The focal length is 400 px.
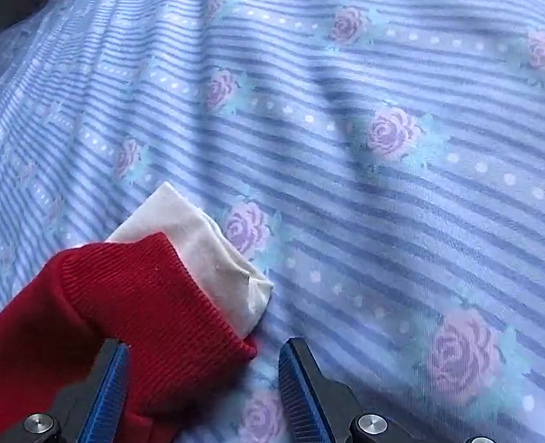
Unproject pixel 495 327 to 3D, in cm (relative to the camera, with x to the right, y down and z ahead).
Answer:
(5.8, 2.5, 8.7)

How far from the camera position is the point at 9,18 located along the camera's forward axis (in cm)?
117.7

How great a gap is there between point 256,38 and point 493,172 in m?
0.13

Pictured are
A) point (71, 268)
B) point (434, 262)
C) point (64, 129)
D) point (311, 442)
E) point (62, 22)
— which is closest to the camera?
point (311, 442)

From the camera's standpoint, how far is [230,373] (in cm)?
11.0

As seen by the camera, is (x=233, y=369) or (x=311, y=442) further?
(x=233, y=369)

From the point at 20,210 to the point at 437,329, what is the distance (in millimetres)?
270

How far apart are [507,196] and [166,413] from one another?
4.73 inches

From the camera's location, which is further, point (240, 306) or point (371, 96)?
point (371, 96)

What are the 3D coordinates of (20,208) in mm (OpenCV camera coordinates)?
(-180, -12, 245)

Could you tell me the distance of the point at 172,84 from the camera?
20.4cm

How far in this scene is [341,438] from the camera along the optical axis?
7.2 cm

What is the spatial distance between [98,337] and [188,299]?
3.7 cm

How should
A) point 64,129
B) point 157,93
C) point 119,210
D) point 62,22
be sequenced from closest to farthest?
point 119,210
point 157,93
point 64,129
point 62,22

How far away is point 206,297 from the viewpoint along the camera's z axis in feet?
0.38

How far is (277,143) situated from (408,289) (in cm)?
7.4

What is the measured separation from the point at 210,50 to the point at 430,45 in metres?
0.12

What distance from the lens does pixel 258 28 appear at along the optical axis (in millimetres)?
186

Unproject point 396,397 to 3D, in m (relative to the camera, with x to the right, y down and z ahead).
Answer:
(0.034, 0.044, 0.092)

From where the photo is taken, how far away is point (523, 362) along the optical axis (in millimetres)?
80

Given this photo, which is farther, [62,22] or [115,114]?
[62,22]

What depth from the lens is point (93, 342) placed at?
12.3 centimetres

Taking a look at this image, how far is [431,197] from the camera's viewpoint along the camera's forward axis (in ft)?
0.36
